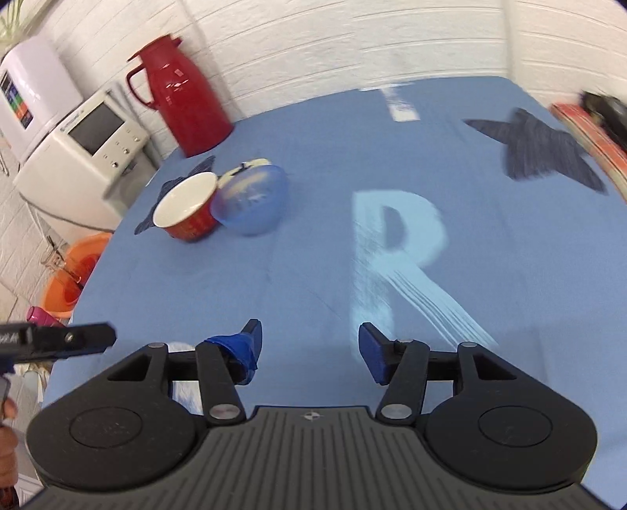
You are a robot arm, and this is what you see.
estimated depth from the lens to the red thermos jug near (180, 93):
514 millimetres
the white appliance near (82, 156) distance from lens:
496 millimetres
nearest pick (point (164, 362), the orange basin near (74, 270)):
point (164, 362)
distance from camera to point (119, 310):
356 millimetres
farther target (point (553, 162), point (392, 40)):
point (392, 40)
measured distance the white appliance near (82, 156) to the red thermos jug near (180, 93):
284 millimetres
